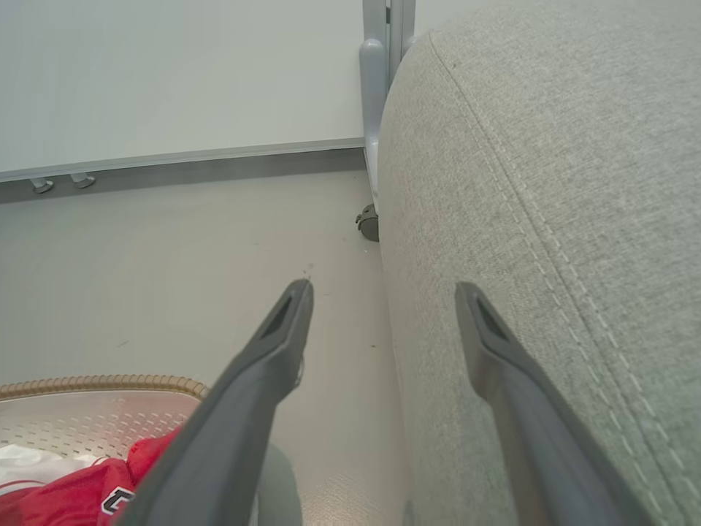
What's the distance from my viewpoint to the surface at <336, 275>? about 21.3 inches
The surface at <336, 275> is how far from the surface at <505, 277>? about 16.3 inches
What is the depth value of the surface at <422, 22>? about 20.4 inches
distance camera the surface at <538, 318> about 4.6 inches
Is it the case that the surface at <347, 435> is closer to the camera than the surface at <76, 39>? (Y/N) Y
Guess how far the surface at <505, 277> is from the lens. about 5.3 inches
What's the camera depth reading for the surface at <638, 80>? about 5.9 inches
